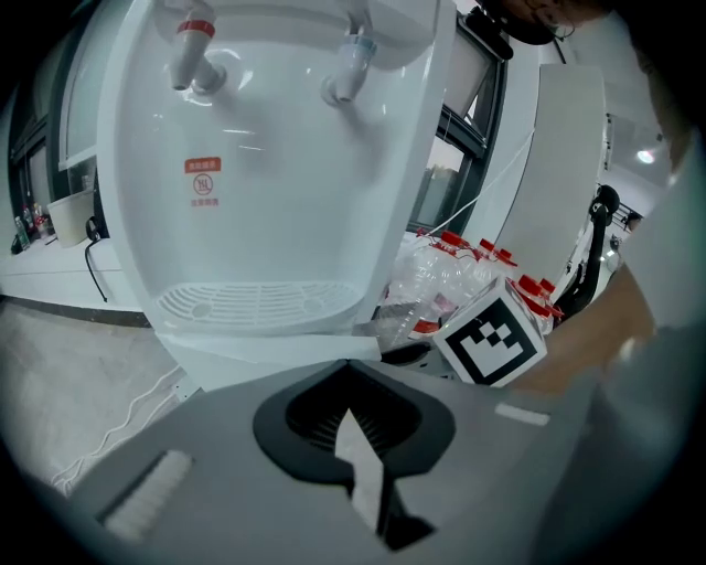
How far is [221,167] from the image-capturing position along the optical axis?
0.10 m

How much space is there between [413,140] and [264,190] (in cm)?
14.1

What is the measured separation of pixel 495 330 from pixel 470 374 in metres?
0.04

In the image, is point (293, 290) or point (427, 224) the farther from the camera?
point (427, 224)

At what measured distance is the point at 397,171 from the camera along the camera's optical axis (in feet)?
0.45

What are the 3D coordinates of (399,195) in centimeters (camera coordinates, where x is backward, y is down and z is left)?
(-14.7, -8.1, -4.9)

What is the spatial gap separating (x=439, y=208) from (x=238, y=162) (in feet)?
4.70

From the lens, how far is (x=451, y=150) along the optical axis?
87.1 centimetres

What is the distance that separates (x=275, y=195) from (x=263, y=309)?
10.8 centimetres

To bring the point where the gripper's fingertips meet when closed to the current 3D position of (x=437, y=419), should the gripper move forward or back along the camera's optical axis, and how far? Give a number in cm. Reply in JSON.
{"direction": "back", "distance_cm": 6.4}

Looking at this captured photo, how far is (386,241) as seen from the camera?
0.17 metres

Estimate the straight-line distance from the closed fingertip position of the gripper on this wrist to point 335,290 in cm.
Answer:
10.0

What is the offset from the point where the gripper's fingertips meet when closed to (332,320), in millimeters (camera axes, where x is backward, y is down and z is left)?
(-63, -9, 25)

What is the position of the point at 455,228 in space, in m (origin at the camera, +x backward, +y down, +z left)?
(-1.085, -0.372, -0.787)

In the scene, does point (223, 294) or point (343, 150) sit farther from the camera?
point (223, 294)

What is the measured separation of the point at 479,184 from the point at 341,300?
1.30 metres

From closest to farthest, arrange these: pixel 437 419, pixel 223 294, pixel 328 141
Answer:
1. pixel 437 419
2. pixel 328 141
3. pixel 223 294

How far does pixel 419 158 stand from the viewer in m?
0.13

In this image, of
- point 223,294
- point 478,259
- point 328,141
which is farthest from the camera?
point 478,259

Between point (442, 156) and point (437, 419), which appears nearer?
point (437, 419)

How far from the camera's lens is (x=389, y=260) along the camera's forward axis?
0.616ft

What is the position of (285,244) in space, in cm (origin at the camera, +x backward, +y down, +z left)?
(-16.3, -3.6, 6.5)

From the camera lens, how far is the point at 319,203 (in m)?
0.15

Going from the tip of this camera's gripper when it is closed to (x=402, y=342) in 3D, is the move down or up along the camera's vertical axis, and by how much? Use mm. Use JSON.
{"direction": "down", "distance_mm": 196}

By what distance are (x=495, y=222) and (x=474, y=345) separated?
1170 mm

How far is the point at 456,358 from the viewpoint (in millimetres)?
106

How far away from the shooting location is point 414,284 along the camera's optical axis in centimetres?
57.9
